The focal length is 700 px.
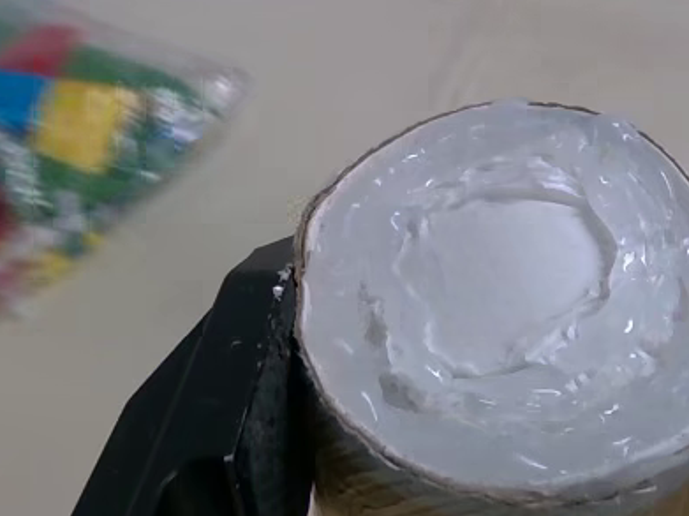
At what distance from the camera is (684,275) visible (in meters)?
0.069

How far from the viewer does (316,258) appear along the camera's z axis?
75 mm

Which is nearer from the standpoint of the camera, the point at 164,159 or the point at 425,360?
the point at 425,360

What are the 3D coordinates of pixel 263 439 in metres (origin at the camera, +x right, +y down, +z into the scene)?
(-0.007, 0.016, 0.066)

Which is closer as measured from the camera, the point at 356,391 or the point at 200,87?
the point at 356,391

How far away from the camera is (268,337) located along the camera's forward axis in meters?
0.070

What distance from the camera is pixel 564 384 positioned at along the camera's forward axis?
64 mm

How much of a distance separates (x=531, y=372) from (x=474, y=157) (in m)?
0.028

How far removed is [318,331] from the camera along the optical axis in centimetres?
7.0

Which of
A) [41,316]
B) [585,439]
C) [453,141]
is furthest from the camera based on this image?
[41,316]

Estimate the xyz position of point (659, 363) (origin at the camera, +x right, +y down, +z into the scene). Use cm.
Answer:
(3.0, 1.0, 6.4)

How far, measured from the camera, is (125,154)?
1.351ft

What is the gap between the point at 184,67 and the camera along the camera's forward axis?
0.458 metres

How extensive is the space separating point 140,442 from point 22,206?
36.1 centimetres

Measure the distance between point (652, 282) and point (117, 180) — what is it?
1.243 ft

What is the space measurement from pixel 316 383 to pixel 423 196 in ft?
0.081

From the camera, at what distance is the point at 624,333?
0.066 meters

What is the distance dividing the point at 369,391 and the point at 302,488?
0.019 meters

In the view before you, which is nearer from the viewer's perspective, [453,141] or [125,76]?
[453,141]

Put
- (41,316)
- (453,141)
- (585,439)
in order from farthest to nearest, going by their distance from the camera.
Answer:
(41,316)
(453,141)
(585,439)

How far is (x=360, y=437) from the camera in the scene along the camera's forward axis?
6.4cm

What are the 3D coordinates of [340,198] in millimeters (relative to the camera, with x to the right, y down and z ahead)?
(0, -7, 79)
